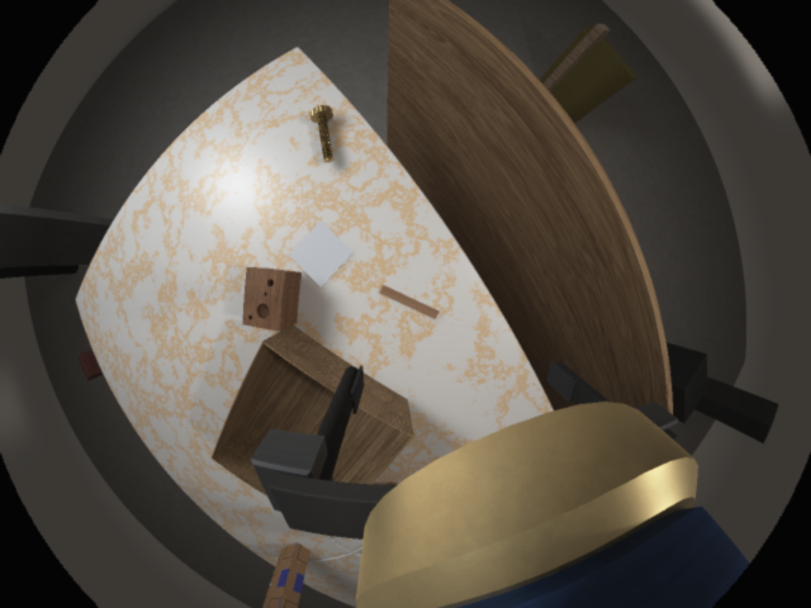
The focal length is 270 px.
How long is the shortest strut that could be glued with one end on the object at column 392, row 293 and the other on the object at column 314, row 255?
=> ~6.7 cm
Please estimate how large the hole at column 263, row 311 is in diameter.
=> ~2.1 cm
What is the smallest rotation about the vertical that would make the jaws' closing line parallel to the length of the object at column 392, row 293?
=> ~25 degrees
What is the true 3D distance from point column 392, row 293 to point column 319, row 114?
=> ~31.7 cm
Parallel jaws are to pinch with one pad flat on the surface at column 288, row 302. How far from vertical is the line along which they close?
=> ~89 degrees
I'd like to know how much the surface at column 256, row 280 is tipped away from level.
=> ~0 degrees
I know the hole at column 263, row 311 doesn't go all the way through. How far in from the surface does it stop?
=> ~1.0 cm
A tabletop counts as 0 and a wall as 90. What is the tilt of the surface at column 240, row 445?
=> ~90 degrees
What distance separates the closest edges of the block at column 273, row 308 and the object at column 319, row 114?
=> ~17.5 cm
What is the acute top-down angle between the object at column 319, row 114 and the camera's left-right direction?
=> ~78 degrees
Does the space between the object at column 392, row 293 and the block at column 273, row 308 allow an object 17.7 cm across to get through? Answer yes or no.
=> no
